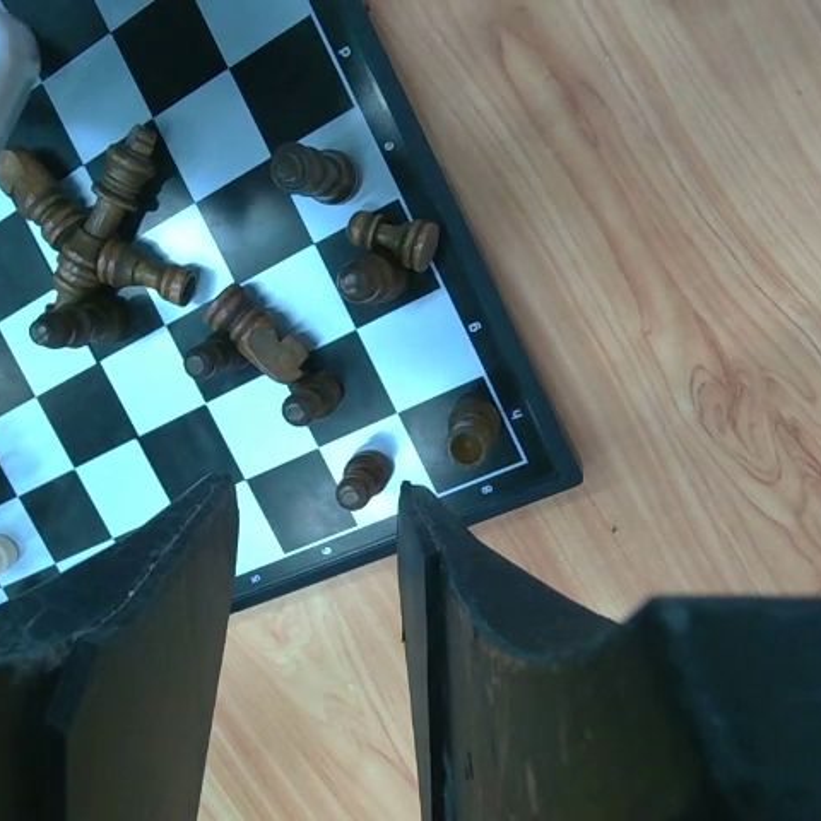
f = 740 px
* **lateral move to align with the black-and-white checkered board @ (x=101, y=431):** 87 millimetres left
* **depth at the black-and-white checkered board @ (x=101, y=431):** 282 millimetres
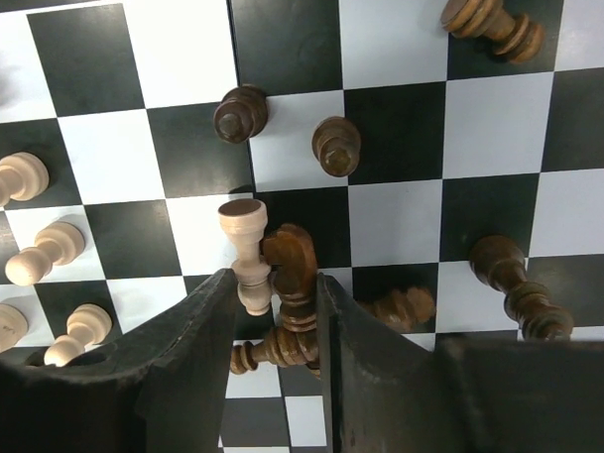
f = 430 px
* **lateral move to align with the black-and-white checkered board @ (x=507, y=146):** 75 millimetres right
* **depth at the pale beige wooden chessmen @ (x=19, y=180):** 141 millimetres
